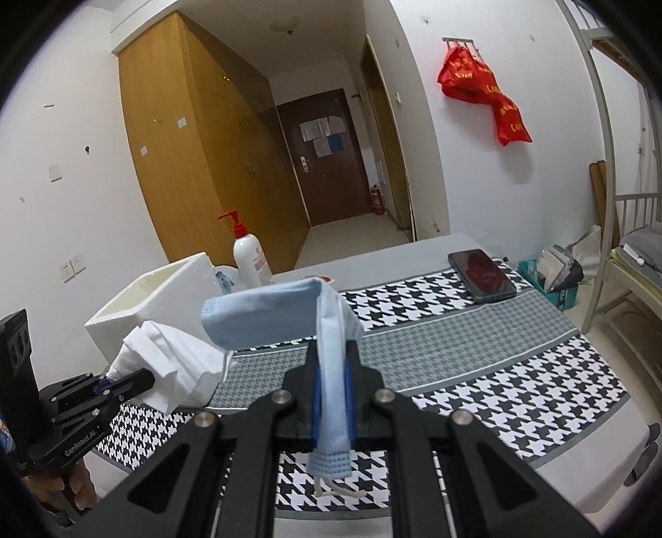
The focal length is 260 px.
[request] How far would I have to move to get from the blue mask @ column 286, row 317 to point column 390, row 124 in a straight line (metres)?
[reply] about 2.812 m
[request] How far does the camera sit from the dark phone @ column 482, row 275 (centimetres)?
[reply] about 36.8 cm
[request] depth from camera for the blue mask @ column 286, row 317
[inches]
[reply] about 5.2 in
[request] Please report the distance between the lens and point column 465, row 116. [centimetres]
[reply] about 98.2 cm
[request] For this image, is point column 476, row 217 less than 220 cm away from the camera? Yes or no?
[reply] yes
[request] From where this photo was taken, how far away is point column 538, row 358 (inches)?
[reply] about 8.3 in
